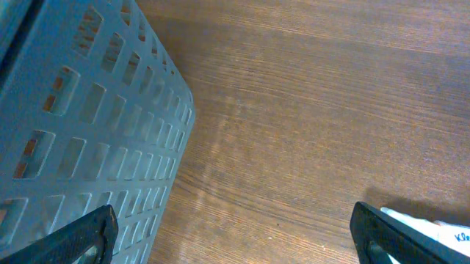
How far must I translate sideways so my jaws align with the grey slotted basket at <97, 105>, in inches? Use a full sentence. I need to move sideways to line up with the grey slotted basket at <97, 105>, and the move is 3.6in left.
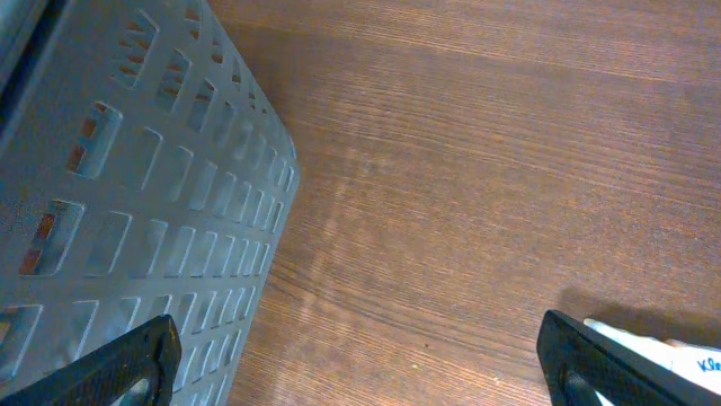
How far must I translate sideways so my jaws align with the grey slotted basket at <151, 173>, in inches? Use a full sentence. I need to move sideways to line up with the grey slotted basket at <151, 173>, and the move is 3.6in left.
